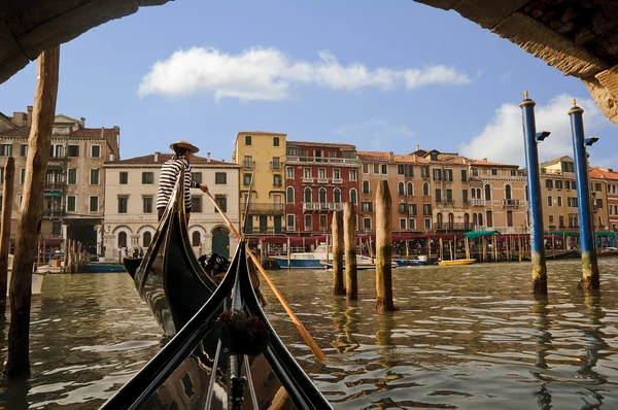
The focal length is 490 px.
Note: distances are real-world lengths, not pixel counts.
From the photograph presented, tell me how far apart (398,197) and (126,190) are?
1535cm

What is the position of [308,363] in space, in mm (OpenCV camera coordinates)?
(-4, 1076, 3365)

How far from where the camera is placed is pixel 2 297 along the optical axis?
5.93 m

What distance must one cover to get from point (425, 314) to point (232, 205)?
71.2 ft

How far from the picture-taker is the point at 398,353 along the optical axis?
360 cm

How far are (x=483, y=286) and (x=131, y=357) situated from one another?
7656mm

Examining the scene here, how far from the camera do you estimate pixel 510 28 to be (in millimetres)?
2654

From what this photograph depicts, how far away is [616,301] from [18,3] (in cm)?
691

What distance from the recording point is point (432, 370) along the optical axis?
3100 millimetres

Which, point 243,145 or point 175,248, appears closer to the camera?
point 175,248

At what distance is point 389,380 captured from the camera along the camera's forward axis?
288cm

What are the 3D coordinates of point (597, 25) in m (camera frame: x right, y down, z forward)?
(1.47, -0.92, 2.52)

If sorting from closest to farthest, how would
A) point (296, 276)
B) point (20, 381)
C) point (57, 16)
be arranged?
point (57, 16) → point (20, 381) → point (296, 276)

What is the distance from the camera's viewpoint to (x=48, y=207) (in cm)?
2509

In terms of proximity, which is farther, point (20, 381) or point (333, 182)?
point (333, 182)

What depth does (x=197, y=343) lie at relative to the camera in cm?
192

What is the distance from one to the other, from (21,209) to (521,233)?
103ft

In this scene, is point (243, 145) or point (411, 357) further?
point (243, 145)

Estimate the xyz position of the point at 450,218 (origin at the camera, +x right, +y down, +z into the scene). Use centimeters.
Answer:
(879, 86, 3067)

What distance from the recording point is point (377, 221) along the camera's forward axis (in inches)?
251

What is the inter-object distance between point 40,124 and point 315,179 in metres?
25.1

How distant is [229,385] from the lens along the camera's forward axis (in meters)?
1.77

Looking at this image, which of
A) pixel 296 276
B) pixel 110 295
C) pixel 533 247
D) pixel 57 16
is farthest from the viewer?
pixel 296 276
